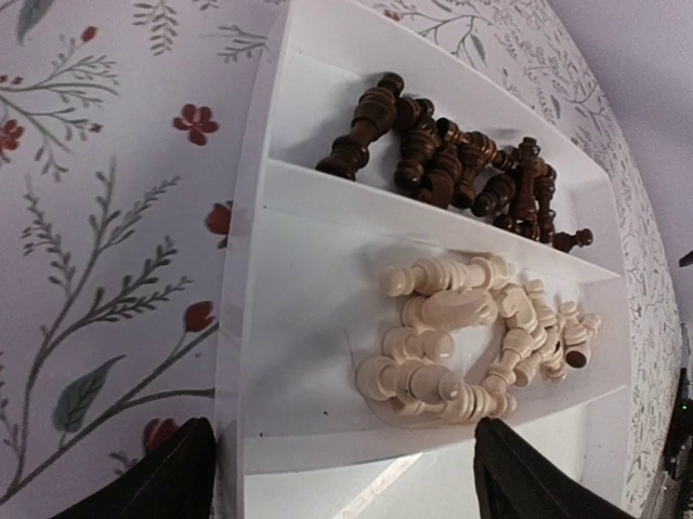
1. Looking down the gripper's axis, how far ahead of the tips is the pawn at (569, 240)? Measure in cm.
13.2
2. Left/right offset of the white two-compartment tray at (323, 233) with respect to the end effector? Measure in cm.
0.8 left
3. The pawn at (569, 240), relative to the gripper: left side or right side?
right
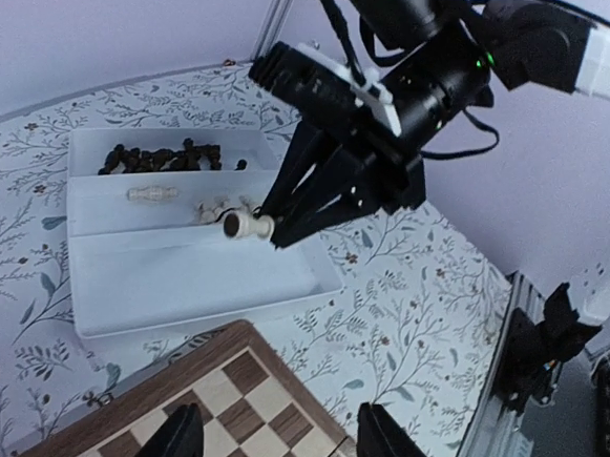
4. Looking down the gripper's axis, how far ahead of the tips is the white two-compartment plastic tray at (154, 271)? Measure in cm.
23.2
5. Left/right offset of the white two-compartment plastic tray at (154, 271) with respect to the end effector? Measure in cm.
12.5 left
